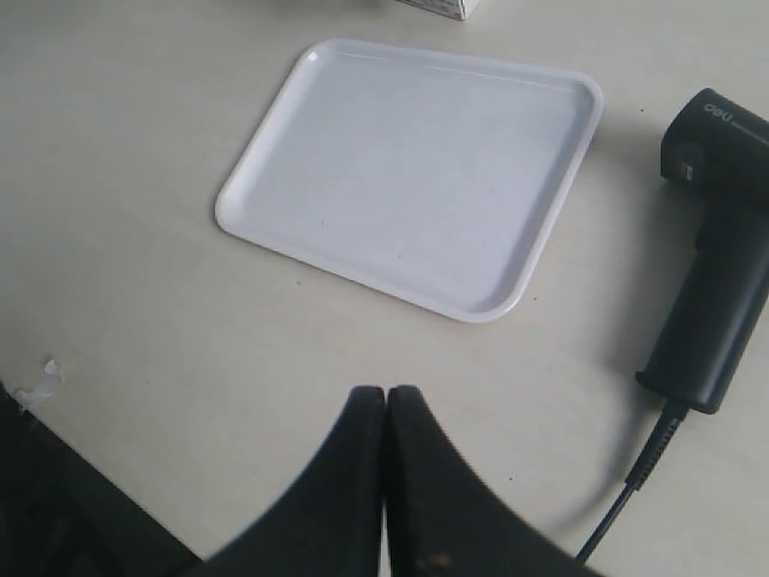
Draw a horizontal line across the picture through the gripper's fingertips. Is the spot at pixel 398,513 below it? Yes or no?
yes
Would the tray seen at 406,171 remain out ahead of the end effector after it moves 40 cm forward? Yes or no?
no
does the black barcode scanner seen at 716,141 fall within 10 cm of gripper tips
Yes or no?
no
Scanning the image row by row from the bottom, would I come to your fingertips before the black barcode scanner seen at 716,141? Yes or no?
yes
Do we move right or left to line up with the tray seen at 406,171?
right
